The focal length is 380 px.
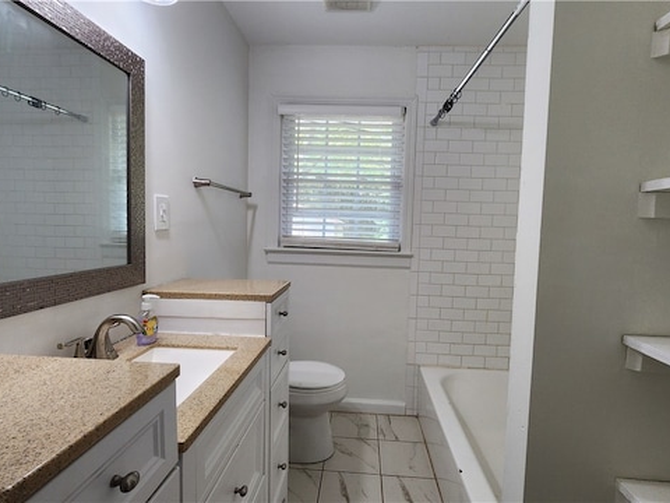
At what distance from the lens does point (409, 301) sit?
261 centimetres

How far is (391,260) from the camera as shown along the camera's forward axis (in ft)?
8.51

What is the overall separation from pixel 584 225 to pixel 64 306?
1.39 metres

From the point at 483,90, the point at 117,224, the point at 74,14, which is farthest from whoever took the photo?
the point at 483,90

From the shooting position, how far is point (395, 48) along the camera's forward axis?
2.49 m

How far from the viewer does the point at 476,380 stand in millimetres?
2542

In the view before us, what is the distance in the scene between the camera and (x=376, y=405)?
2652 millimetres

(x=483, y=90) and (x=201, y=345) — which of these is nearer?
(x=201, y=345)

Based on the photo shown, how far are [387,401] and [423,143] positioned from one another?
5.87ft

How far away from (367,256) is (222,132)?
120 cm

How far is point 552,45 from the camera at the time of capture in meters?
0.92

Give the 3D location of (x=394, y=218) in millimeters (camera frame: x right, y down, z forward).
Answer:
(409, -226, 2618)

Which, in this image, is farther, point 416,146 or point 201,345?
point 416,146

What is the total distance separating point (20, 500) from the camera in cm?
39

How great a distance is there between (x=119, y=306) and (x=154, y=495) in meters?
0.80

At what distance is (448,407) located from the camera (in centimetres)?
211

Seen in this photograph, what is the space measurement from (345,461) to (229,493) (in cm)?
130

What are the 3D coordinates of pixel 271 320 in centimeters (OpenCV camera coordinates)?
(-23, 25, 141)

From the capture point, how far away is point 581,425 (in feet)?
3.24

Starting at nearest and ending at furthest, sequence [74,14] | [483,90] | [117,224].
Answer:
[74,14]
[117,224]
[483,90]

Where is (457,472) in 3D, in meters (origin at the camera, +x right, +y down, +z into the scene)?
(0.51, 0.92, 1.59)

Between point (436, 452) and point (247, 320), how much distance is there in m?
1.36

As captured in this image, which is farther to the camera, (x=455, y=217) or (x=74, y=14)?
(x=455, y=217)
